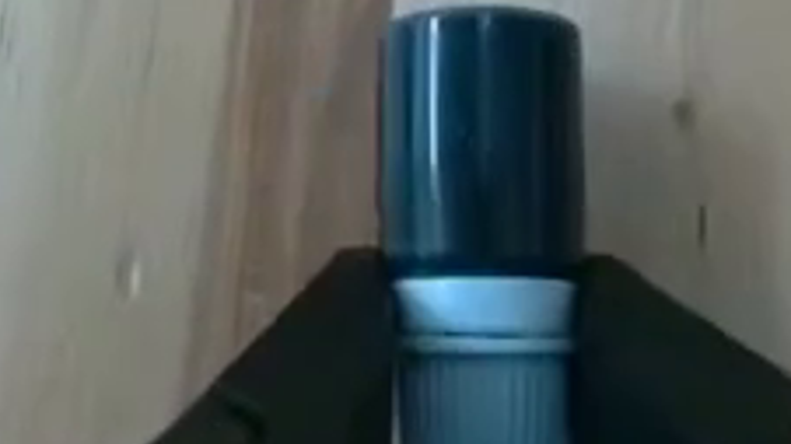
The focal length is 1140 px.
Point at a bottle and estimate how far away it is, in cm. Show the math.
Position in the image: (477, 194)
Endpoints: (397, 293), (575, 293)
Span in the image = 575 - 397 = 178 px
Real span ~ 1.5 cm
Distance from the camera = focal length * real span / span in the image = 1140 * 1.5 / 178 = 9.6 cm
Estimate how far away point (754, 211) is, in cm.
11.3
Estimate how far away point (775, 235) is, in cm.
11.3
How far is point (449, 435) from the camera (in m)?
0.096
